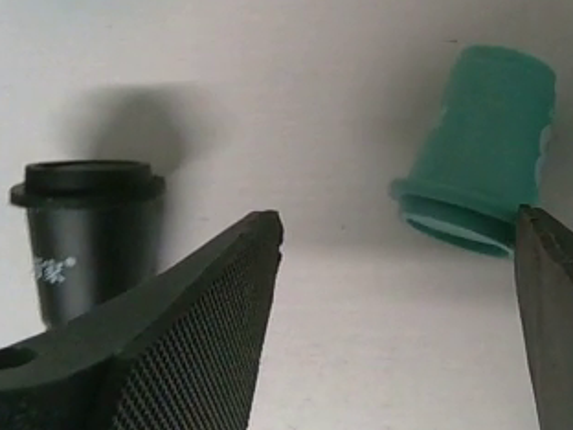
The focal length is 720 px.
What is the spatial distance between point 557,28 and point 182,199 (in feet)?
0.358

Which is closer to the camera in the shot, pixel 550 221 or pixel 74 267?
pixel 550 221

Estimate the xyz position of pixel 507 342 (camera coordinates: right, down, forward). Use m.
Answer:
(0.055, 0.032, 0.177)

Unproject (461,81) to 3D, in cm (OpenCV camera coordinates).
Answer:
(3.9, -3.0, 15.8)

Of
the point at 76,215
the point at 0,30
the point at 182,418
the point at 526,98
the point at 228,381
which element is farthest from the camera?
the point at 0,30

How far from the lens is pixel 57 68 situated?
215 mm

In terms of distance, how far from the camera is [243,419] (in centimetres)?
12.9

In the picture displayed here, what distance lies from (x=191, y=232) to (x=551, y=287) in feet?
0.369

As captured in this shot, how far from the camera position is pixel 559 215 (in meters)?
0.172

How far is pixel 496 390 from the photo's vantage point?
0.583 feet

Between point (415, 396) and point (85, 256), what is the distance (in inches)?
3.45

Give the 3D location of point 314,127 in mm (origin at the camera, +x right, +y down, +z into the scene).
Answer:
(8, -23, 191)

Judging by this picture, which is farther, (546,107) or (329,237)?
(329,237)

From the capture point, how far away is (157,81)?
0.205 metres

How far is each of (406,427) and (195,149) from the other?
9.2cm

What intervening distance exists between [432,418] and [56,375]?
13.1 centimetres

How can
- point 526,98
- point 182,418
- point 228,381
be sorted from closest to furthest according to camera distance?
point 182,418, point 228,381, point 526,98

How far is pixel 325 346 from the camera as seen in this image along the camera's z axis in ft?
0.629

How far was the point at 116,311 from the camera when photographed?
0.325 ft

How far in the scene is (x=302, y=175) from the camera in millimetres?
193

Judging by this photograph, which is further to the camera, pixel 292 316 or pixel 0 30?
pixel 0 30

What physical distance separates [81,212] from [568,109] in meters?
0.120

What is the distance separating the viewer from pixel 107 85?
0.210 m
